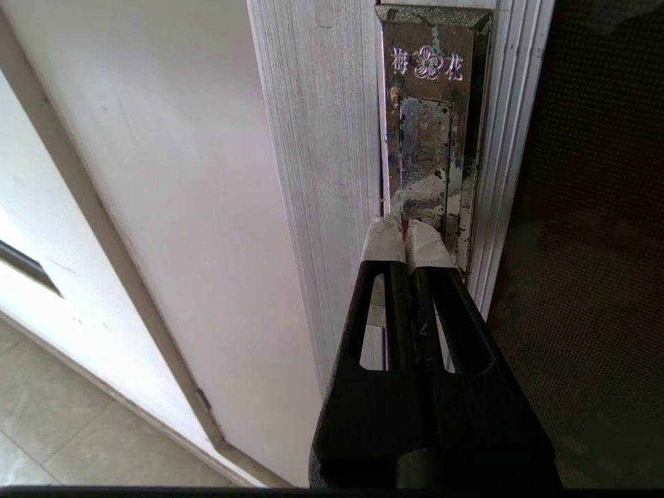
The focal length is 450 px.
Estimate the real-world distance between the surface at (54, 216) and the surface at (39, 65). Roughly is fine.
Answer: 32 cm
Camera-to-surface at (175, 48) range? Roughly is fine.
Answer: 41 cm
Relative to the surface at (39, 65), how far back does the surface at (135, 412) sit? Roughly is fine.
Answer: 101 cm
Between the surface at (43, 148) and the surface at (48, 427), what's closest to the camera?
Answer: the surface at (43, 148)
Depth reading at the surface at (54, 216)? Roughly is fine.
Answer: 83 cm
